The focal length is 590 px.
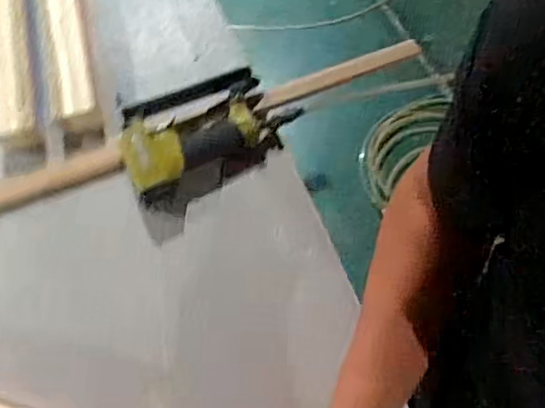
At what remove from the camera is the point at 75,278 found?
719mm

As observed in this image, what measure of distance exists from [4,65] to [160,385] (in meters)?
0.532

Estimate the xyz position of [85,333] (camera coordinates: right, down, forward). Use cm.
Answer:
(-21.5, 14.9, 68.5)

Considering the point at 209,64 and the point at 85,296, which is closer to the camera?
the point at 85,296

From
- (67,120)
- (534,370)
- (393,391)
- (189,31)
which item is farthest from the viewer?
(189,31)

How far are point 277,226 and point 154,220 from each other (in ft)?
0.504

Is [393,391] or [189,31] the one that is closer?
[393,391]

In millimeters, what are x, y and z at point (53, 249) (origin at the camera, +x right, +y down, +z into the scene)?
(-270, 56, 734)

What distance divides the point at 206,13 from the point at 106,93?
0.194 meters

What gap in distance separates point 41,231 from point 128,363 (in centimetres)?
20.8

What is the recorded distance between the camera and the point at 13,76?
872 millimetres

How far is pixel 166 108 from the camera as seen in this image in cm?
75.6

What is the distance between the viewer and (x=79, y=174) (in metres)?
0.760

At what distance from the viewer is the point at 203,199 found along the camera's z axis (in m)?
0.757

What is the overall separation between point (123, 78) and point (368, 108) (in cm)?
35.8

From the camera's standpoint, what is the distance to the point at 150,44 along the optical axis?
0.873 meters

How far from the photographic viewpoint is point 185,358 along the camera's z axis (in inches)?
26.00

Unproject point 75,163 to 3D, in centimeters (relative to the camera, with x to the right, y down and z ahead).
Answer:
(-25.2, -5.2, 76.1)

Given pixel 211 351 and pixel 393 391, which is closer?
pixel 393 391

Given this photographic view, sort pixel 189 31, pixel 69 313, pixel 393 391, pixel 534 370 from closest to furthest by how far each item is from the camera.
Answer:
pixel 393 391 → pixel 534 370 → pixel 69 313 → pixel 189 31

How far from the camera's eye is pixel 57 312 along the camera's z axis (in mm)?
697

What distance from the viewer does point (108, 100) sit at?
2.839ft

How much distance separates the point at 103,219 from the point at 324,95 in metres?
0.329
